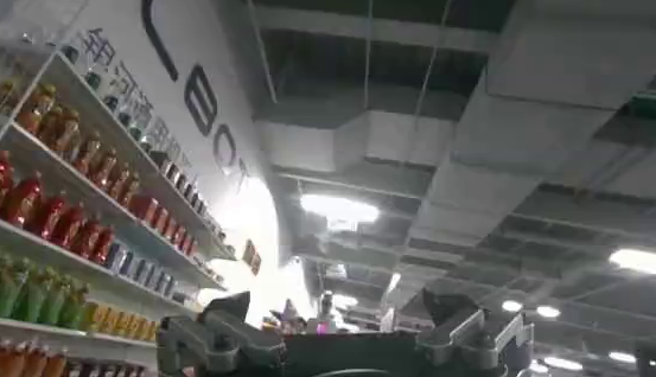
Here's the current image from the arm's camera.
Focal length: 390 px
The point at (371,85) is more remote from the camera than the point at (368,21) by one hundred nineteen centimetres.
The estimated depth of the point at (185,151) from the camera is three hundred thirty-three centimetres.
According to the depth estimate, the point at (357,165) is six hundred centimetres from the camera.
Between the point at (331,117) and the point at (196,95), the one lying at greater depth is the point at (331,117).
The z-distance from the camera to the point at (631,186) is four hundred ninety-five centimetres.
